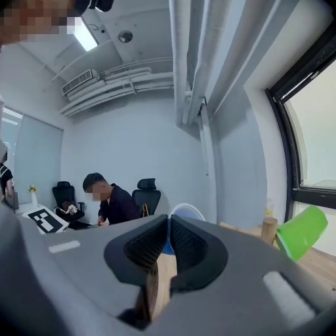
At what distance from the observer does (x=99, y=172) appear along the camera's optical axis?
1.80 metres

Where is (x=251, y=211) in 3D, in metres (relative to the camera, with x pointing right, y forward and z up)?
(0.719, 0.670, -0.384)

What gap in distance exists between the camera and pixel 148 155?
173.8 centimetres

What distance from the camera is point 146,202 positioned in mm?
1305

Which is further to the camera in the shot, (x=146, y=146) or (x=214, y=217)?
(x=146, y=146)

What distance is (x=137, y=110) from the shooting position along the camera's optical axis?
1812 mm

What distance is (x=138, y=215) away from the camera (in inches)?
32.91

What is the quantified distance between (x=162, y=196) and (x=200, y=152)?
1015 mm

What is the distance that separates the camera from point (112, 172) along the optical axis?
1.78 meters

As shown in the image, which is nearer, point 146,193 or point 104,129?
point 146,193

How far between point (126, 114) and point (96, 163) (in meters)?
1.19

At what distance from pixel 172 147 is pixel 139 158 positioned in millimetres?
617

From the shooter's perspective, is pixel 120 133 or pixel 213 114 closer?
pixel 213 114

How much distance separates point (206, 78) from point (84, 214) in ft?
10.22

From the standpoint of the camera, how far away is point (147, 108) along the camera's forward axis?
179.7cm

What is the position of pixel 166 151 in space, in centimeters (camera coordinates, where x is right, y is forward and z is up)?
(-2.9, 171.9, 28.2)

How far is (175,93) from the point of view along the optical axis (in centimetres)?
95.9
